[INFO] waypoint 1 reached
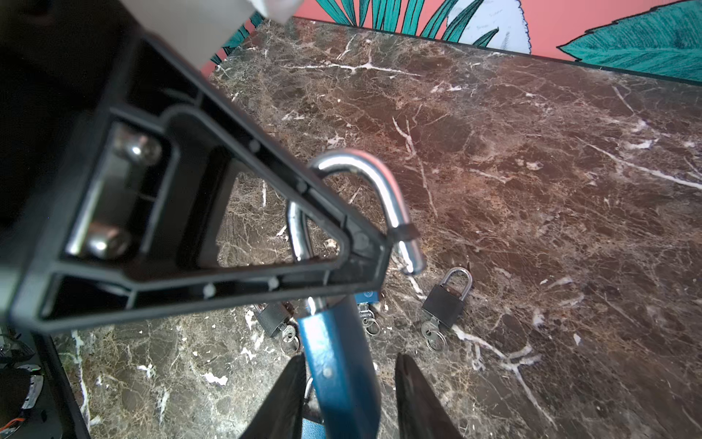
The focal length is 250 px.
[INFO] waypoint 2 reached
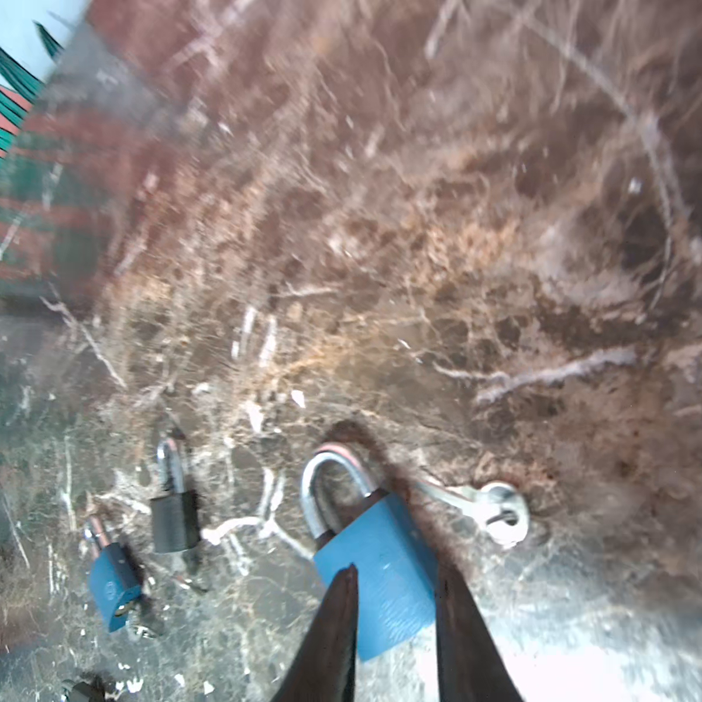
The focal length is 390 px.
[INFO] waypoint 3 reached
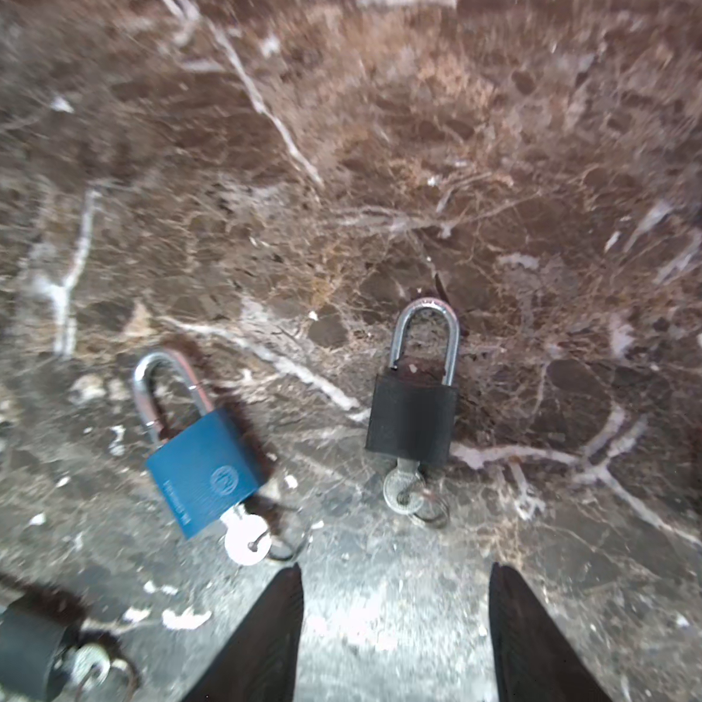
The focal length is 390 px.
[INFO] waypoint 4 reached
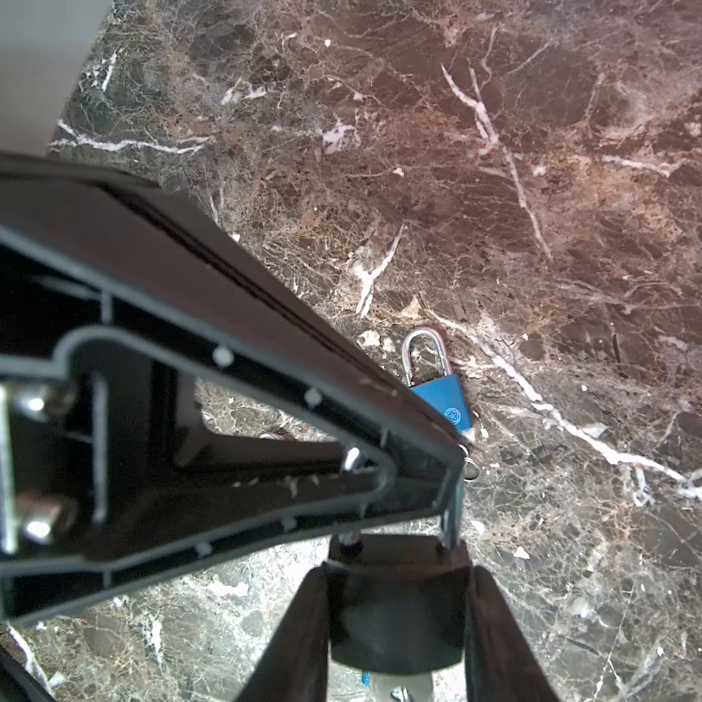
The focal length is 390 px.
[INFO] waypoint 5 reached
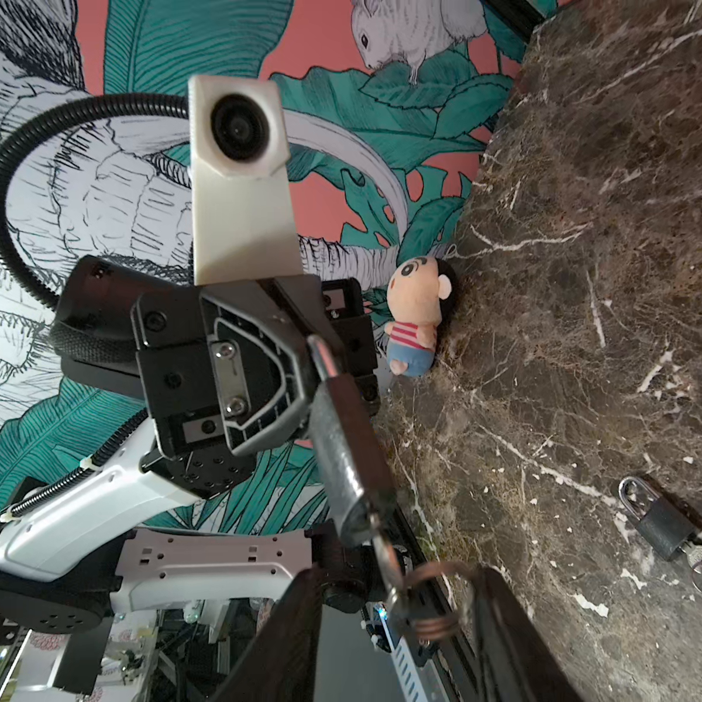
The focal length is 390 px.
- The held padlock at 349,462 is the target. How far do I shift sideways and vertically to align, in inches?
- left: 0.3 inches / up: 1.3 inches
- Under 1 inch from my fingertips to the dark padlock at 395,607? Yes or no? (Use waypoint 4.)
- yes
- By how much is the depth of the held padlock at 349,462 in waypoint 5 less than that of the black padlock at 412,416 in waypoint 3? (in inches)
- 2.5 inches
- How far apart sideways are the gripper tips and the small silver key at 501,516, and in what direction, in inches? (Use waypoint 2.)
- right: 1.4 inches
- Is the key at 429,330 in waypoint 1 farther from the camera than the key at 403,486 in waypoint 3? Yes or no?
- yes
